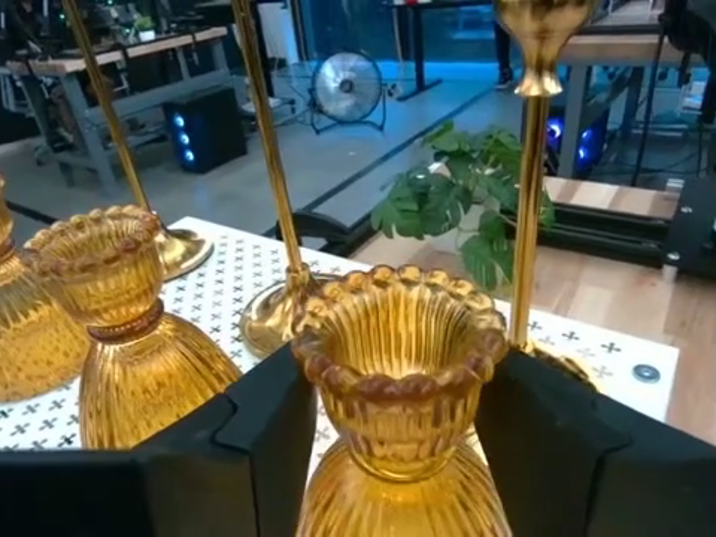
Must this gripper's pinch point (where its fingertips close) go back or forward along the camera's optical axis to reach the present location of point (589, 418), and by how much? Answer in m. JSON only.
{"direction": "back", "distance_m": 0.043}

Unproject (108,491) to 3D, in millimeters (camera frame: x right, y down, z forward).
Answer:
(-19, 17, 35)

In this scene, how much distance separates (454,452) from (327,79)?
12.566 ft

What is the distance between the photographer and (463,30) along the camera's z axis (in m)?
4.13

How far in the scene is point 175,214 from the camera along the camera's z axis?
289.8 cm

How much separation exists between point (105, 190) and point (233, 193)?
95.9 cm

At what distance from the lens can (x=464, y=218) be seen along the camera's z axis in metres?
0.47

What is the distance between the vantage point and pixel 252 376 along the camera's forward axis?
3.19 inches

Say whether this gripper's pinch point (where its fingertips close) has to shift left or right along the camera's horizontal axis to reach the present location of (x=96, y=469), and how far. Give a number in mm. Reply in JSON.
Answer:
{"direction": "left", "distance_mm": 28}

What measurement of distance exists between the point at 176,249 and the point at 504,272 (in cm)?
29.0

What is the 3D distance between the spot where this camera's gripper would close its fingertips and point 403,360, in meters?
0.002

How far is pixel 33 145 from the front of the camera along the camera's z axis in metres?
3.89

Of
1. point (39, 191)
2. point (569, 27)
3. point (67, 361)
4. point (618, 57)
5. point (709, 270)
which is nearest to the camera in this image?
point (569, 27)

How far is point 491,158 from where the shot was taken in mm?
494

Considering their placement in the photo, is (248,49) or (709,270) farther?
(709,270)

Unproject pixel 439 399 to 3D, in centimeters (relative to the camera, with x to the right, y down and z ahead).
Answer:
(1.3, 2.2, 8.0)

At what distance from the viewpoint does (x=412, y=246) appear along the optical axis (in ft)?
1.87

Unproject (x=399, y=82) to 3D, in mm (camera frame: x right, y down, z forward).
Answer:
(366, -1668, 4355)

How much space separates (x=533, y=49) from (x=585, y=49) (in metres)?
1.65

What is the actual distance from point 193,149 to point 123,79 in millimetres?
599

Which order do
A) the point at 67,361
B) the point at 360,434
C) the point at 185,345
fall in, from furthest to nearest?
the point at 67,361, the point at 185,345, the point at 360,434

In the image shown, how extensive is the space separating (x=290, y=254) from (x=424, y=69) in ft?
15.13

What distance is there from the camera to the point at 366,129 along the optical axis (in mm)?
3761

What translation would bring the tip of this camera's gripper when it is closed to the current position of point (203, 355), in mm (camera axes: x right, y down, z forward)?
(-64, 12, 64)

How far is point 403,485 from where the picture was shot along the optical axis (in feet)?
0.32

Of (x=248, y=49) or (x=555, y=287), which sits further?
(x=555, y=287)

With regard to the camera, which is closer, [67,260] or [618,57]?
[67,260]
